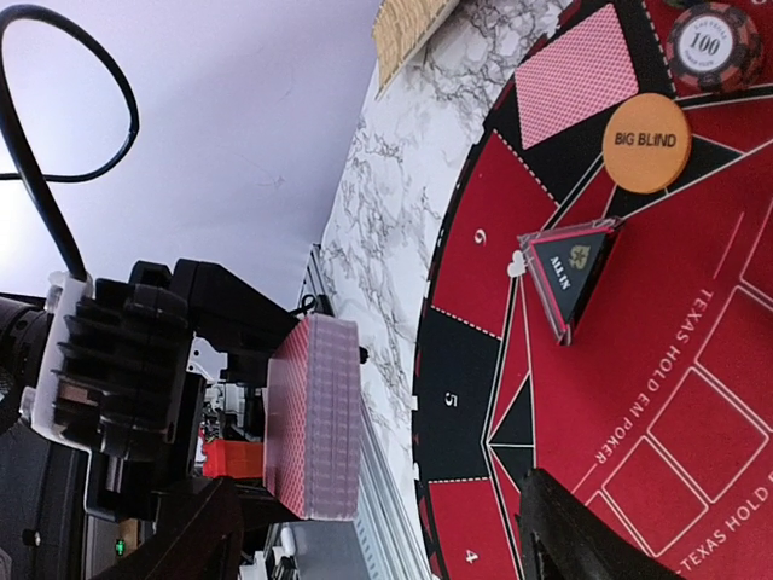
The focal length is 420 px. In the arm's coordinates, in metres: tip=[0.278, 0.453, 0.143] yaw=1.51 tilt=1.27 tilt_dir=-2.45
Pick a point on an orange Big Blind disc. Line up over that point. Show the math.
Orange Big Blind disc: pixel (647, 138)
Spot straight below the gripper: (650, 442)
Gap right in the image ≈ 0.033 m
Gap up in the image ≈ 0.130 m
Image right, in the arm's axes = (cos(yaw), sin(yaw)) = (cos(1.51), sin(1.51)) = (0.061, 0.998)
Image up, in the arm's axes = (-sin(yaw), cos(yaw)) = (-0.998, 0.061)
Move = gap right * image right + gap up * image up = 0.033 * (0.061, 0.998) + 0.130 * (-0.998, 0.061) = (-0.128, 0.041) m
New position = tip + move = (0.278, 0.453) + (-0.128, 0.041) = (0.150, 0.494) m
Length of the move = sqrt((-0.128)^2 + 0.041^2) = 0.134 m
Lined up to begin with (within 0.02 m)? 0.134 >= 0.02, so no
